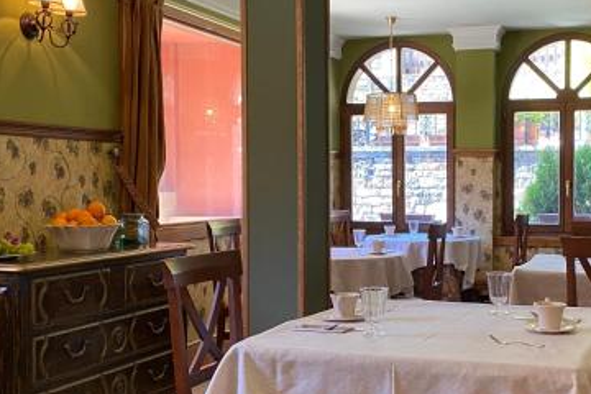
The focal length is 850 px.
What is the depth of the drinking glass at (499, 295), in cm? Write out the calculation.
Edge pixels: (499, 270), (499, 314)
Real span: about 14.4 cm
Span in the image = 314 - 270 = 44 px
Depth = focal length * real span / span in the image = 850 * 14.4 / 44 = 278.2 cm
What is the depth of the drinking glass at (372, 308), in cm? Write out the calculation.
Edge pixels: (373, 286), (376, 336)
Real span: about 15.4 cm
Span in the image = sqrt((376 - 373)^2 + (336 - 286)^2) = 50 px
Depth = focal length * real span / span in the image = 850 * 15.4 / 50 = 261.8 cm
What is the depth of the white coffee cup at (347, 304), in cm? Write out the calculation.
Edge pixels: (331, 301), (361, 301)
Real span: about 9.6 cm
Span in the image = 361 - 331 = 30 px
Depth = focal length * real span / span in the image = 850 * 9.6 / 30 = 272.0 cm
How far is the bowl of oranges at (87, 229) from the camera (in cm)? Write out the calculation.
Edge pixels: (47, 226), (119, 226)
Real span: about 35.7 cm
Span in the image = 119 - 47 = 72 px
Depth = focal length * real span / span in the image = 850 * 35.7 / 72 = 421.5 cm
